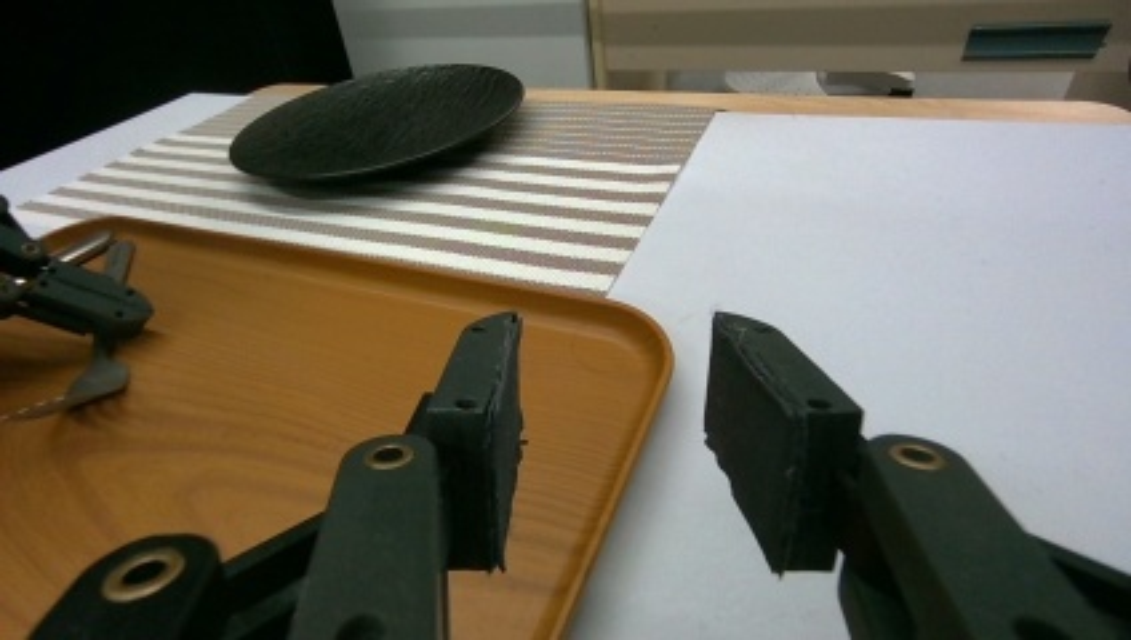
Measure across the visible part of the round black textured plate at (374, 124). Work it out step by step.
True size: about 20.2 cm
Edges: (232, 165), (519, 82)
Apparent size = sqrt((519 - 232)^2 + (165 - 82)^2) = 299 px
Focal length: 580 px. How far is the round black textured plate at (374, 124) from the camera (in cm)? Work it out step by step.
Depth = focal length * true size / apparent size = 580 * 20.2 / 299 = 39.2 cm
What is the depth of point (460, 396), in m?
0.079
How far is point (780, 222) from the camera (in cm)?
28.3
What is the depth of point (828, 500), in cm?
7.2
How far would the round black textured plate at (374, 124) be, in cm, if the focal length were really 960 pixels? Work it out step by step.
Depth = focal length * true size / apparent size = 960 * 20.2 / 299 = 64.9 cm
